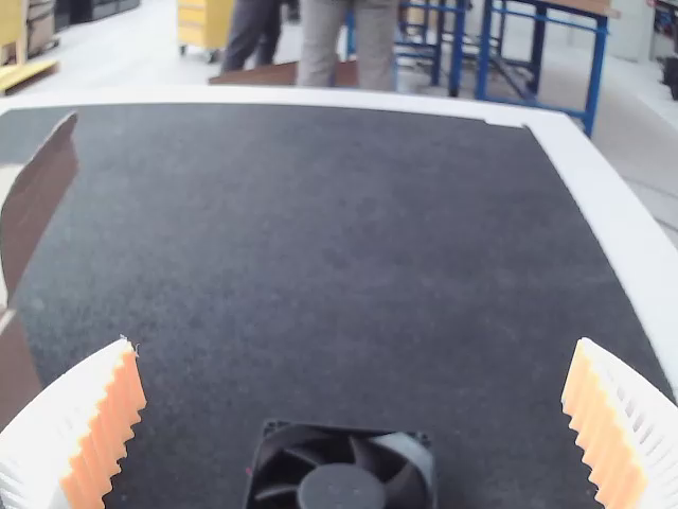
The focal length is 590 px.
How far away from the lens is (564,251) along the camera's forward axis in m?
0.566

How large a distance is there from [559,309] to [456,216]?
182 millimetres

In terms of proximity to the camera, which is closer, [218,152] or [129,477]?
[129,477]

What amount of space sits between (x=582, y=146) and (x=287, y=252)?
24.60 inches

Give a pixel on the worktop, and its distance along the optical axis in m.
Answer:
(620, 223), 0.651 m

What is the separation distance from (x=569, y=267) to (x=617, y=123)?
14.334 ft

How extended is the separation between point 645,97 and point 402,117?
570.2 cm

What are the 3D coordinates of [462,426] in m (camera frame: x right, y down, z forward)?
(0.073, 0.102, 0.354)

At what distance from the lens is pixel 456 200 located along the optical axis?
2.153ft

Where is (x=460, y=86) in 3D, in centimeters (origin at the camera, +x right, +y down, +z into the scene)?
(84.0, -134.2, 409.0)

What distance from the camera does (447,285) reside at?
0.500 metres

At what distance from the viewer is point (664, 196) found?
3.011 m

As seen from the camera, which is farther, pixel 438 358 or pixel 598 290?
pixel 598 290

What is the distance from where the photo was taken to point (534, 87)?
4342mm

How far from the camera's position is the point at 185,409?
0.354 metres

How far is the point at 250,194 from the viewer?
64.0 centimetres

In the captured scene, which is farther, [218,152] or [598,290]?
[218,152]

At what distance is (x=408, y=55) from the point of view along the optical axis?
15.312ft
